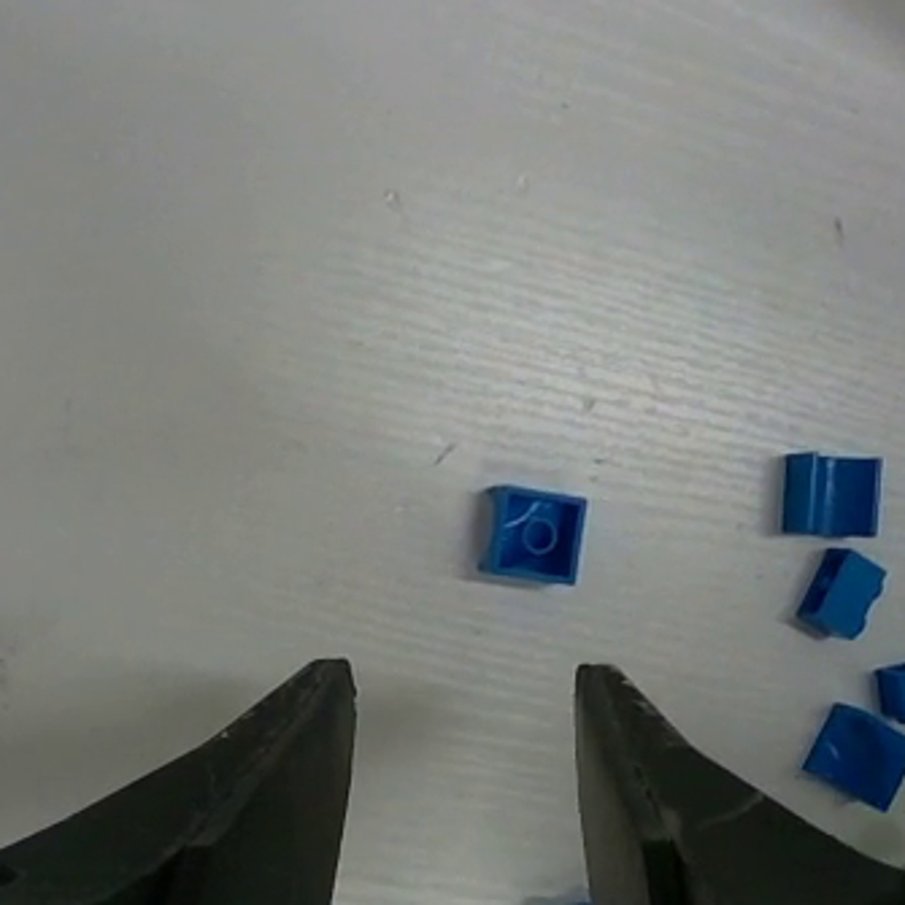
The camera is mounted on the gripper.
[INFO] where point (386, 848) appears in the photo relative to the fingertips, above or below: below
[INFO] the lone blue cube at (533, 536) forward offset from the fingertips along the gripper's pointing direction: 0.04 meters
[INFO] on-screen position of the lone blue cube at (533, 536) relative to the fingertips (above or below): above
